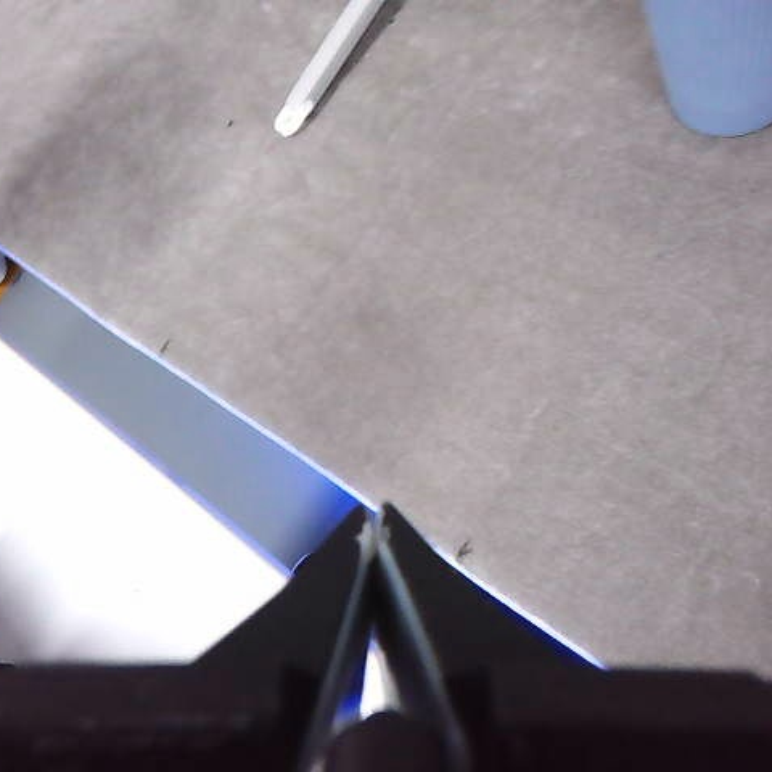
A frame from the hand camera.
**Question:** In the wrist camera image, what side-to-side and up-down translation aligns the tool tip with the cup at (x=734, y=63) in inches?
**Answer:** 5.7 inches right; 3.4 inches up

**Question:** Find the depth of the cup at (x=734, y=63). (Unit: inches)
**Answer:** 11.5 inches

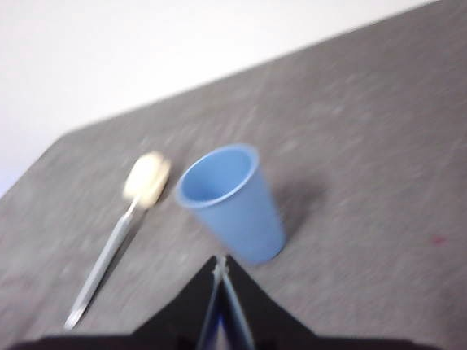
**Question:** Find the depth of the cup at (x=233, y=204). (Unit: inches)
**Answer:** 12.3 inches

